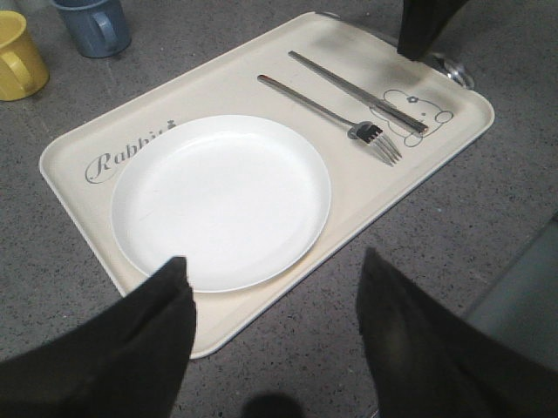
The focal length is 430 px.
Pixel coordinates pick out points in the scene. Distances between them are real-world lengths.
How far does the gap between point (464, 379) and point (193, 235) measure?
0.304 m

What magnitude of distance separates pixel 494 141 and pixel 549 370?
388 mm

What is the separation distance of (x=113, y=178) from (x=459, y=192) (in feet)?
1.025

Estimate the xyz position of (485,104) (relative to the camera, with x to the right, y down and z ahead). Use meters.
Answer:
(0.205, -0.084, 0.429)

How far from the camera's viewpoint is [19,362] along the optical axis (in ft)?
0.219

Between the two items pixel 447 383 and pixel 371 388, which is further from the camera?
pixel 371 388

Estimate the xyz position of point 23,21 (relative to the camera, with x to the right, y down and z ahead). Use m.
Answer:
(-0.265, -0.174, 0.446)

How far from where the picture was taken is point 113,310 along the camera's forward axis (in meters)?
0.083

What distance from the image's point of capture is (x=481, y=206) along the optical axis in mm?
367

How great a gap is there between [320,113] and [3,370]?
1.316 ft

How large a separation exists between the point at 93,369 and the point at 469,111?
0.444m

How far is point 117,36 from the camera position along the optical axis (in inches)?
19.72

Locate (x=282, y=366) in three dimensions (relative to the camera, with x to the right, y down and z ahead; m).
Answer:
(0.002, 0.121, 0.294)

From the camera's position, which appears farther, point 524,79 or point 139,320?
point 524,79

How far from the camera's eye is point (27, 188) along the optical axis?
39.7 cm

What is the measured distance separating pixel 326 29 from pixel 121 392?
1.712ft

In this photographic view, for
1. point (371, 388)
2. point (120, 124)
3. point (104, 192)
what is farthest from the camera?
point (120, 124)

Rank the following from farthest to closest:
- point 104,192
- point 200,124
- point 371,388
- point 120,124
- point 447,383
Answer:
point 120,124 > point 200,124 > point 104,192 > point 371,388 > point 447,383

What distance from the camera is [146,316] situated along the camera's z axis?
8.4 cm

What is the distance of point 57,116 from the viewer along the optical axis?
0.456 metres

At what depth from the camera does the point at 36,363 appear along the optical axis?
67 mm

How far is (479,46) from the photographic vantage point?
1.648 ft

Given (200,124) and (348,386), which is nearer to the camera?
(348,386)
